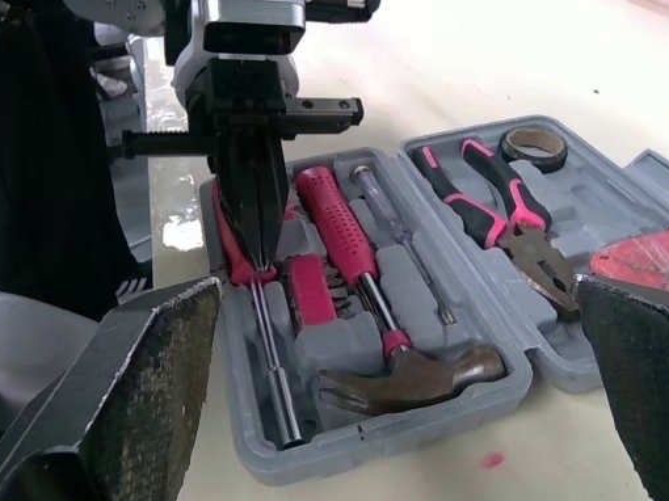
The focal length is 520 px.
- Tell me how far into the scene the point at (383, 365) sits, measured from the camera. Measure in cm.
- I'd estimate 21.5 centimeters.
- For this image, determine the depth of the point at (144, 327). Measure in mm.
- Looks like 69 millimeters.
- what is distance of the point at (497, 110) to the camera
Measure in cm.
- Roughly 42.0 centimeters from the viewpoint.
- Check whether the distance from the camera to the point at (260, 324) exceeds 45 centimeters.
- no
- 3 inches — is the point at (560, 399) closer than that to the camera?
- no
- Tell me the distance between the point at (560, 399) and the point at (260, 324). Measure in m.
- About 0.134 meters.
